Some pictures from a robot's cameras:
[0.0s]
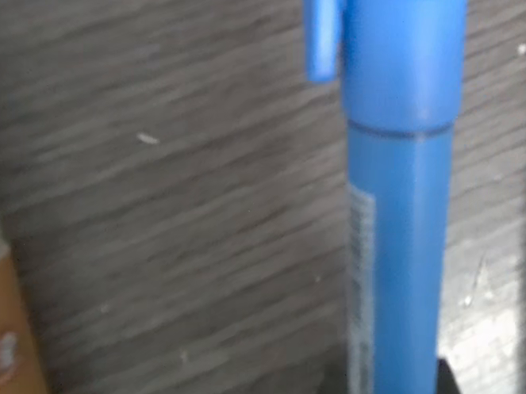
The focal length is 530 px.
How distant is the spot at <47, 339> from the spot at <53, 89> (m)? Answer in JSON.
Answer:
{"answer_m": 0.038}
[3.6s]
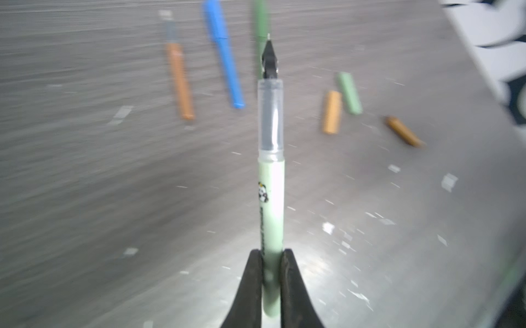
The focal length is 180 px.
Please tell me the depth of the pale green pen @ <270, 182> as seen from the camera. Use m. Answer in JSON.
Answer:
{"answer_m": 0.079}
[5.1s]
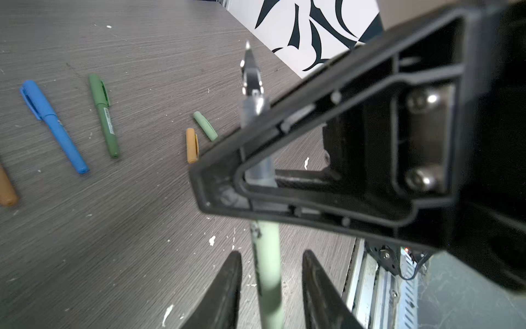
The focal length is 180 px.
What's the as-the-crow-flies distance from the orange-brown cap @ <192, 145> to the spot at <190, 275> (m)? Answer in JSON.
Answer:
{"answer_m": 0.163}
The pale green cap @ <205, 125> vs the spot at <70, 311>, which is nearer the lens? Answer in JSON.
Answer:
{"answer": "spot at <70, 311>"}
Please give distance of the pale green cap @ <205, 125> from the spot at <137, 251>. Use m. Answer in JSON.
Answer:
{"answer_m": 0.189}
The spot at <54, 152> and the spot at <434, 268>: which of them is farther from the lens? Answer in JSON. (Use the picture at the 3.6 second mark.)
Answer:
{"answer": "spot at <434, 268>"}
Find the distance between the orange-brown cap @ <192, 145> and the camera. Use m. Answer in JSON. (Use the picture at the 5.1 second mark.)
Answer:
{"answer_m": 0.282}
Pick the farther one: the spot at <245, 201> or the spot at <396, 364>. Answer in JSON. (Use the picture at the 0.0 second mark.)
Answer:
{"answer": "spot at <245, 201>"}
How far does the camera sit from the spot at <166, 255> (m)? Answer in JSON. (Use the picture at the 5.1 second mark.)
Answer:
{"answer_m": 0.206}
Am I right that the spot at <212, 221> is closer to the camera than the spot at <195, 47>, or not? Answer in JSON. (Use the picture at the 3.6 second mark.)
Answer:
{"answer": true}
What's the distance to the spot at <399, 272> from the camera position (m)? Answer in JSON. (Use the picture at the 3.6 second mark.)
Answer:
{"answer_m": 0.227}
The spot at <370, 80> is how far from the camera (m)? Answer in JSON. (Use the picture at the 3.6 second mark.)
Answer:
{"answer_m": 0.291}
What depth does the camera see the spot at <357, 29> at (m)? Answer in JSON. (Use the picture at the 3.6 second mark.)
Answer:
{"answer_m": 0.311}
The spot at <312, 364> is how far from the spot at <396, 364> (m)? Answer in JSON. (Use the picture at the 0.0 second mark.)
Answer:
{"answer_m": 0.038}
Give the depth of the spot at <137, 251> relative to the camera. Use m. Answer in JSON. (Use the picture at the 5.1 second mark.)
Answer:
{"answer_m": 0.197}
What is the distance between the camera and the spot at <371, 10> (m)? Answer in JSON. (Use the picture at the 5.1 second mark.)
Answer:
{"answer_m": 0.486}
